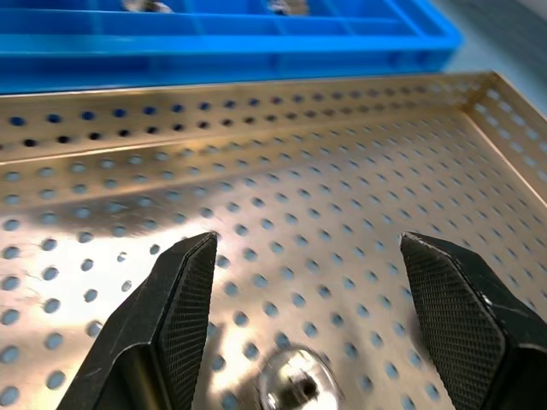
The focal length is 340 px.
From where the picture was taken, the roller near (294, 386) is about 13 cm away.
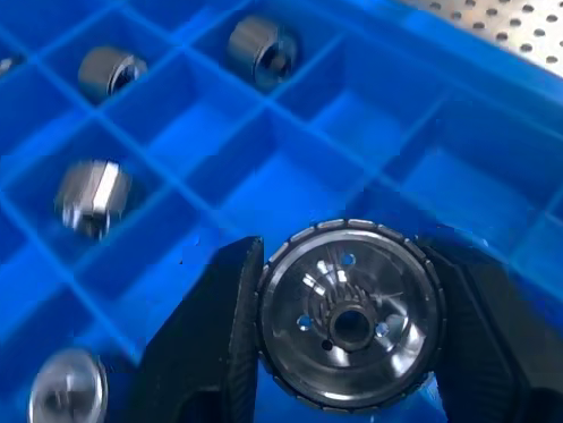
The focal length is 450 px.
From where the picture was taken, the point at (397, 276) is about 9 cm away.
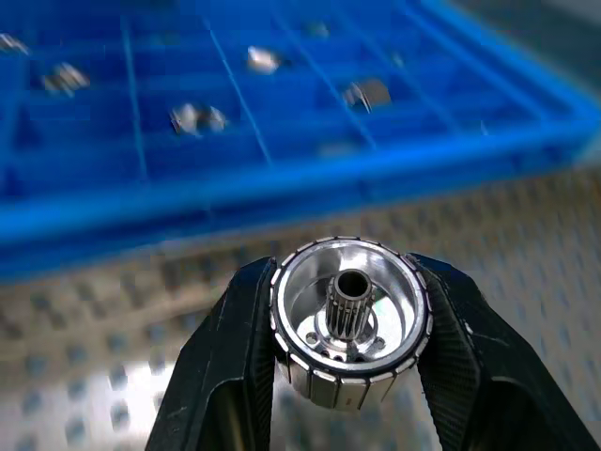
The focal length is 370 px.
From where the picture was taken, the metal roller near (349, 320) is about 8 cm away.
